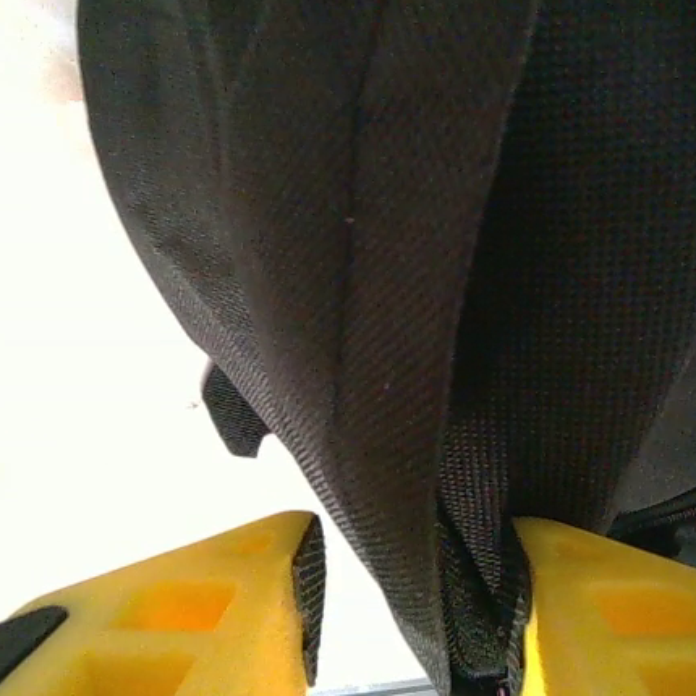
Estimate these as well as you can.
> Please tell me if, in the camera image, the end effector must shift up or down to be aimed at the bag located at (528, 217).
up
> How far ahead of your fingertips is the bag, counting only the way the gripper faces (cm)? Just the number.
0.8
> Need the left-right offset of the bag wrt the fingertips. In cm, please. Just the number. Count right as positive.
+1.4
